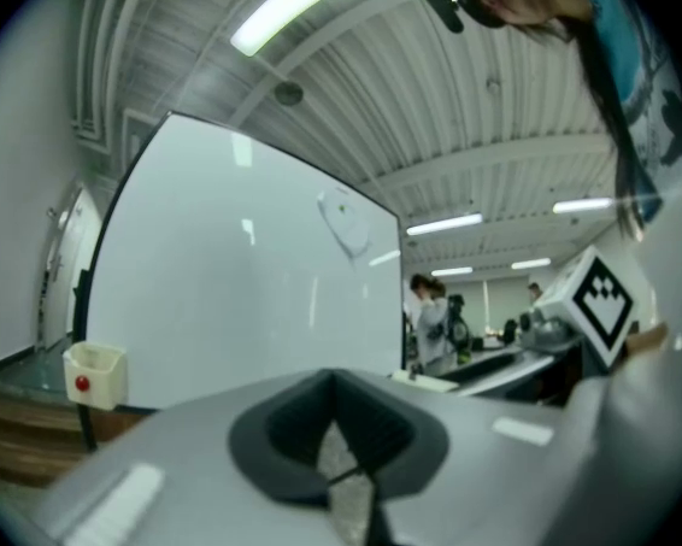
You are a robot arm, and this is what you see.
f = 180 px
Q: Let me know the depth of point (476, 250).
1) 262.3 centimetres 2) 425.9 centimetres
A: 2
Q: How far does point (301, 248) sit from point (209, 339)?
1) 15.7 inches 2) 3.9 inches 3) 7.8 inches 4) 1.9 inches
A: 1
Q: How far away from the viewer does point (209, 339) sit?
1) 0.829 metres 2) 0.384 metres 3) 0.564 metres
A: 2
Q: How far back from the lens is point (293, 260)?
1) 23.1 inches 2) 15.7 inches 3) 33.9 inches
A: 1
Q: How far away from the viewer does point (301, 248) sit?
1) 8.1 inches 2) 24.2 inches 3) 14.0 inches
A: 2
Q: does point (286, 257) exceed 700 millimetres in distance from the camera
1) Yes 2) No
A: 2
